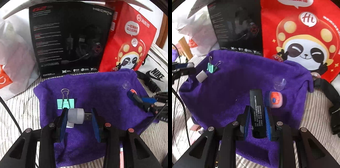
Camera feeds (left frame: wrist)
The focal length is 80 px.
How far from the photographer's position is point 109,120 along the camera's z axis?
7.21 inches

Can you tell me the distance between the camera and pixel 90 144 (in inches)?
5.47

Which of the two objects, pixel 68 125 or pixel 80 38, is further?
pixel 80 38

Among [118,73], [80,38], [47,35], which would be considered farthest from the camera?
[118,73]

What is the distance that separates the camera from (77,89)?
0.228m

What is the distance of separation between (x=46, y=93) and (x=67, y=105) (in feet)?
0.195

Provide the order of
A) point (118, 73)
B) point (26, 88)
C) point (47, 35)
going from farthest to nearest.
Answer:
point (118, 73) > point (26, 88) > point (47, 35)

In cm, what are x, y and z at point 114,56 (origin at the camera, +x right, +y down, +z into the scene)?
(10.1, -9.2, 23.8)

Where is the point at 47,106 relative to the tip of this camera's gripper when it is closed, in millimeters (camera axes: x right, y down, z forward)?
(-73, 5, 31)

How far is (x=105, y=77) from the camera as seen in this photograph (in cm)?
25.1

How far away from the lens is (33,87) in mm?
220

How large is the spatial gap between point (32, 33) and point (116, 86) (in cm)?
29.5

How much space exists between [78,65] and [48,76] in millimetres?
109

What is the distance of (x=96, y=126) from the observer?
0.075m

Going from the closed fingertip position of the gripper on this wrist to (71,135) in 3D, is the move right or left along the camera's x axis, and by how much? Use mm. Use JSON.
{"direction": "left", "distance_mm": 20}

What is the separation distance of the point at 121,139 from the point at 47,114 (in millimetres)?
143

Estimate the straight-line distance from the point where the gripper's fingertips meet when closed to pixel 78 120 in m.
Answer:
0.026

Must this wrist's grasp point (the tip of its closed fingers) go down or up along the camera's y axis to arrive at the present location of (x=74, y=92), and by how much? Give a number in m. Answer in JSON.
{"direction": "up", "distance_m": 0.021}

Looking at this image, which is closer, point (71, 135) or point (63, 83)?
point (71, 135)

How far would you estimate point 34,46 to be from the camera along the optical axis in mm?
156

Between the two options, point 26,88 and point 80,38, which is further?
point 26,88

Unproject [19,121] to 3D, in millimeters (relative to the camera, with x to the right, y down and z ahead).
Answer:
(-172, 99, 143)

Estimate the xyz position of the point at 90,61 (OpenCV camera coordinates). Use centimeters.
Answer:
(2.2, -7.3, 25.5)

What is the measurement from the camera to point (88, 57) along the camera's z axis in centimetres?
23.9

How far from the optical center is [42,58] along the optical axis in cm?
19.2

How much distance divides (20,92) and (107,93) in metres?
0.284

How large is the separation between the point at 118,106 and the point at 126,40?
208 mm
